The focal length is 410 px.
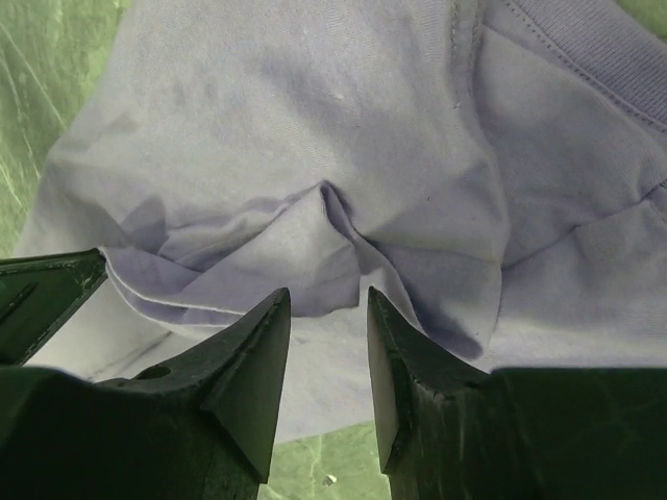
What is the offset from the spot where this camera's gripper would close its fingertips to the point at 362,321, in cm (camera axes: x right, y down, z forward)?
(1.4, 1.3, 2.5)

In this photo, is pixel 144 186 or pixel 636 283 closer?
pixel 636 283

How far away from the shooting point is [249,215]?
0.180m

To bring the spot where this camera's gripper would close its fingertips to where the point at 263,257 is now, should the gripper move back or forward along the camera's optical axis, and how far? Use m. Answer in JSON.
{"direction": "forward", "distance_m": 0.028}

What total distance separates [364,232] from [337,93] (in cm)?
4.9

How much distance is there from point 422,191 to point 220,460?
0.320 ft

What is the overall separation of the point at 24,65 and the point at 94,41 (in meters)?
0.065

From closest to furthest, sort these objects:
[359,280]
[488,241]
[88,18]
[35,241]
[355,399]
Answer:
[488,241] → [359,280] → [88,18] → [355,399] → [35,241]

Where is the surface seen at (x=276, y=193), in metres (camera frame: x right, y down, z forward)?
(-0.027, -0.022, 0.168)

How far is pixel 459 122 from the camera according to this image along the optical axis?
125 millimetres

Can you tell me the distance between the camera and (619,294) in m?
0.123

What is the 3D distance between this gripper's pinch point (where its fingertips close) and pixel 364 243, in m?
0.024

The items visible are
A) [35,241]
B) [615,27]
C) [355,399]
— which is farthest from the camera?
[35,241]

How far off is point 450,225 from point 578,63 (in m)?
0.058

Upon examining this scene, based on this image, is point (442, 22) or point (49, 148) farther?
point (49, 148)

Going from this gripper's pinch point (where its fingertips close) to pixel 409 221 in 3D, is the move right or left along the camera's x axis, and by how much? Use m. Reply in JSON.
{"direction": "right", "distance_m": 0.028}

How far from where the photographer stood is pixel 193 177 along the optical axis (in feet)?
0.586

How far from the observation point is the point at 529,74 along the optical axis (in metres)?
0.119

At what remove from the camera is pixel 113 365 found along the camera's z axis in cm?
36.0

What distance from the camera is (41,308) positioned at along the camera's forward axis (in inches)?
8.66

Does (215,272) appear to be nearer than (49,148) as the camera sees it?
Yes

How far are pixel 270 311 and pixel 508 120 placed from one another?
0.307 feet

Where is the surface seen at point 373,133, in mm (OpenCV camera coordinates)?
(11, -38, 136)

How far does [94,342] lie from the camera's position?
0.357 metres

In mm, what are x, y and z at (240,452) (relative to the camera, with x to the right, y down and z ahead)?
(-20, 41, 82)

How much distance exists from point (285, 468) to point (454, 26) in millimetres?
310

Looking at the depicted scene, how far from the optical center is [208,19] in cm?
13.7
